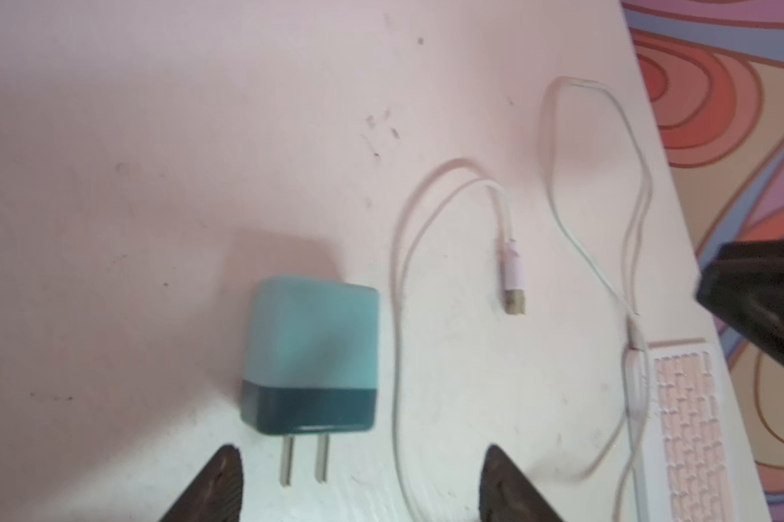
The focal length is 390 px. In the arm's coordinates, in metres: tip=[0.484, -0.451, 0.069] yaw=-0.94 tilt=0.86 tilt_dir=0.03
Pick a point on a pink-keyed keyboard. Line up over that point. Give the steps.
Pink-keyed keyboard: pixel (693, 459)
Going straight down, the gripper lands at: (307, 442)
Error right in the picture ≈ 0.322 m
Error up in the picture ≈ -0.054 m
Picture right, in the arm's axes = (cos(yaw), sin(yaw)) = (cos(-0.94), sin(-0.94)) = (0.590, -0.808)
Picture up, in the arm's axes = (-sin(yaw), cos(yaw)) = (0.808, 0.590)
Move = error right * picture right + error up * picture up = 0.322 * (0.590, -0.808) + (-0.054) * (0.808, 0.590) = (0.146, -0.292) m
New position = tip + move = (0.484, -0.451) + (0.146, -0.292) = (0.630, -0.743) m
Length of the move = sqrt(0.146^2 + (-0.292)^2) = 0.326 m
Lined up to begin with (within 0.02 m)? 0.326 >= 0.02, so no
